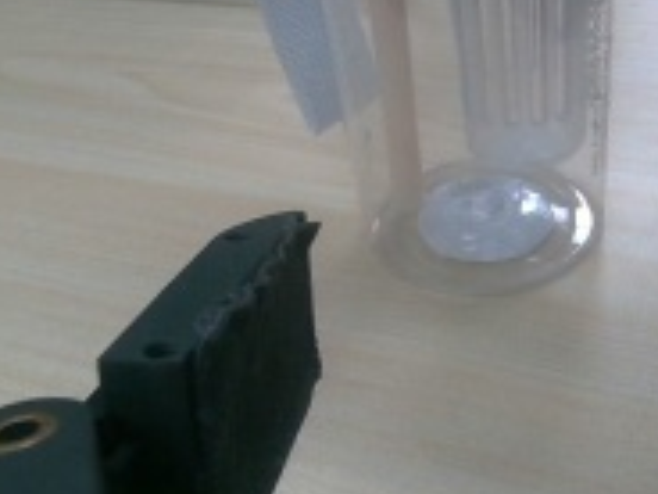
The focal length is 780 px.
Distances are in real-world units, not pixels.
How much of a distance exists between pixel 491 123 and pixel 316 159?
0.347 ft

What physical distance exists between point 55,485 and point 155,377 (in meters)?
0.011

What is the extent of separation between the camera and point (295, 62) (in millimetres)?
213

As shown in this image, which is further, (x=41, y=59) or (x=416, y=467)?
(x=41, y=59)

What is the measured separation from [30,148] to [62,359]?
12.5cm

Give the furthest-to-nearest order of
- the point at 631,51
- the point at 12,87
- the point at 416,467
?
the point at 12,87, the point at 631,51, the point at 416,467

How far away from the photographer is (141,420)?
0.236 feet

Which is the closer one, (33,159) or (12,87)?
(33,159)

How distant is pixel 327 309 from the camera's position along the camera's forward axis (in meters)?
0.222

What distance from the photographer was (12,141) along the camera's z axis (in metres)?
0.331

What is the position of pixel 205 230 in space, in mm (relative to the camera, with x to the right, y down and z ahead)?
(-38, -5, 262)

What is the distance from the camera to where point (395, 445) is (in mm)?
182

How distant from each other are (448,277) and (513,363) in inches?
1.32

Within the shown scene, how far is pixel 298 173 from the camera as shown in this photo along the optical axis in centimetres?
27.9

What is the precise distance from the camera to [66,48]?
39.8cm

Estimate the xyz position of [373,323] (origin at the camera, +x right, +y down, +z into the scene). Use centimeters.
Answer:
(1.3, 2.1, 21.4)

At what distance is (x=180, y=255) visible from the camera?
0.253 meters

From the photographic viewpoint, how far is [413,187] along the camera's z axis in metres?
0.206

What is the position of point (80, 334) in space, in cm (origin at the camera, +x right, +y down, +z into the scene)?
(-6.6, 2.4, 23.3)

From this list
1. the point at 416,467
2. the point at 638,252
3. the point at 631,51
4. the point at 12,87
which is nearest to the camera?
the point at 416,467

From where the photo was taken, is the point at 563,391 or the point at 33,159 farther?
the point at 33,159

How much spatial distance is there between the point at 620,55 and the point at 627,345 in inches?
6.54
